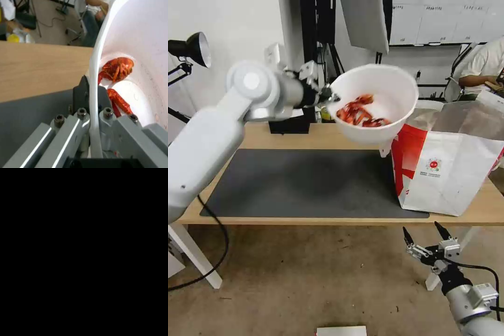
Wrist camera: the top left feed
Question: Depth order question: does the surface at (143, 60) come after the surface at (6, 95) going away from the camera?
a. No
b. Yes
Answer: a

Question: Depth order question: does the surface at (76, 40) come after the surface at (68, 59) going away from the camera?
a. No
b. Yes
Answer: b

Question: Depth order question: does the surface at (59, 88) come after the surface at (89, 36) going away from the camera?
a. No
b. Yes
Answer: a

Question: what depth is the surface at (31, 122) at
a. 243 mm
b. 436 mm
Answer: b

